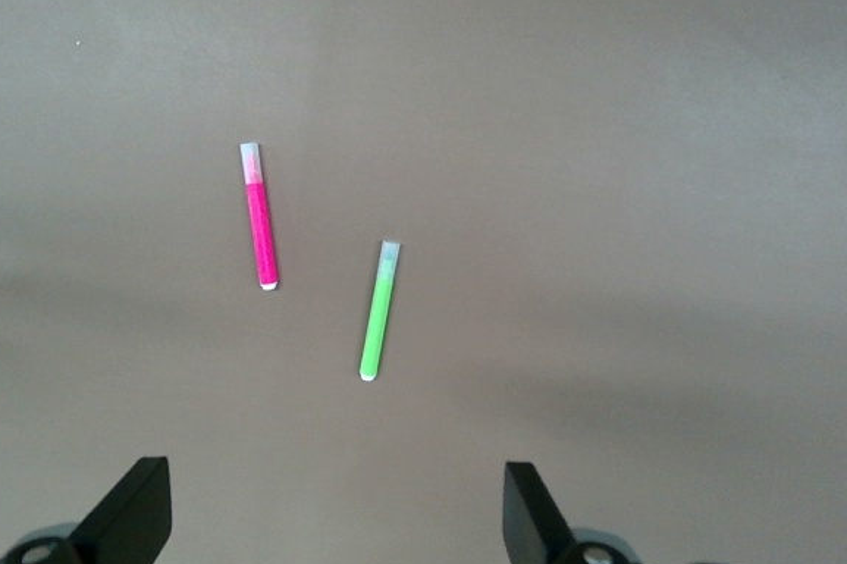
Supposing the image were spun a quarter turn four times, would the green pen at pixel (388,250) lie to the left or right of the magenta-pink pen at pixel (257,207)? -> right
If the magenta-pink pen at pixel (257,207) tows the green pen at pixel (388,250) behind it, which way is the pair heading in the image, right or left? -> left
